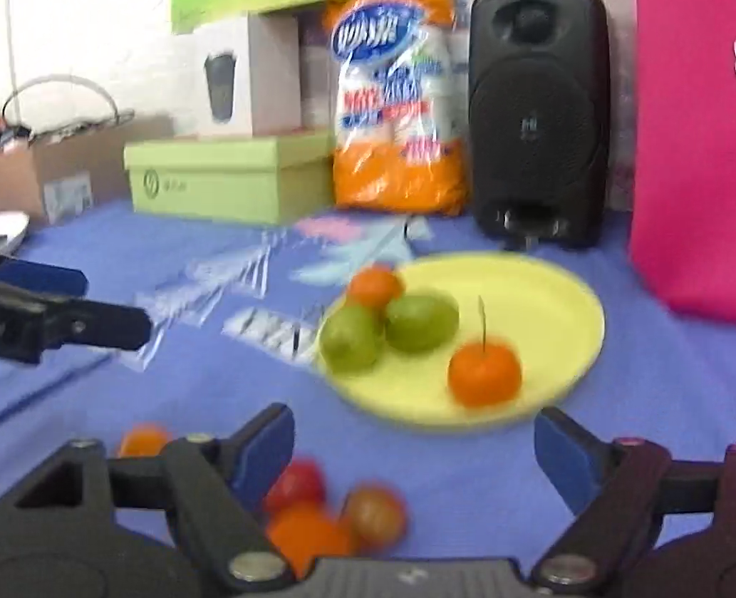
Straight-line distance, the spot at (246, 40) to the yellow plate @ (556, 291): 46.9 centimetres.
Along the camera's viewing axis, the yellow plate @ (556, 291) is 38.3 centimetres out.
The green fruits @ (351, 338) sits 33.0 centimetres from the camera.
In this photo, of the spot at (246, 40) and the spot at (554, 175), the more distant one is the spot at (246, 40).
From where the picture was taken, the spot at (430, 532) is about 22.6 centimetres away.
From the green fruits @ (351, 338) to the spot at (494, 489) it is 13.1 centimetres.
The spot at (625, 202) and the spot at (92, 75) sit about 102.3 centimetres from each other.
